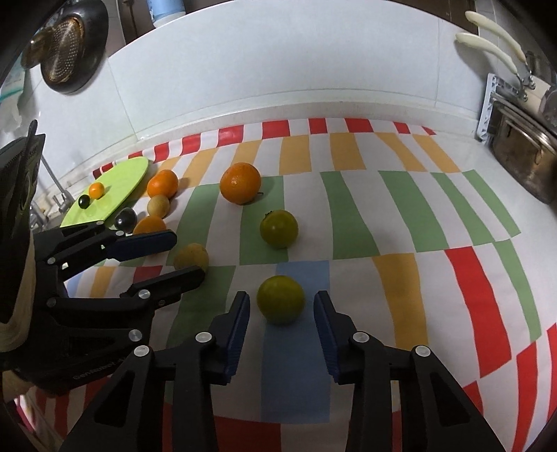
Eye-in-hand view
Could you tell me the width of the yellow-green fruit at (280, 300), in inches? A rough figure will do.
1 in

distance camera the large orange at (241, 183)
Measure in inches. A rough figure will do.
7 in

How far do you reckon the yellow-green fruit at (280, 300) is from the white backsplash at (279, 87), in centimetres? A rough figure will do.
32 cm

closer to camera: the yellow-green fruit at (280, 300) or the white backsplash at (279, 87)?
the yellow-green fruit

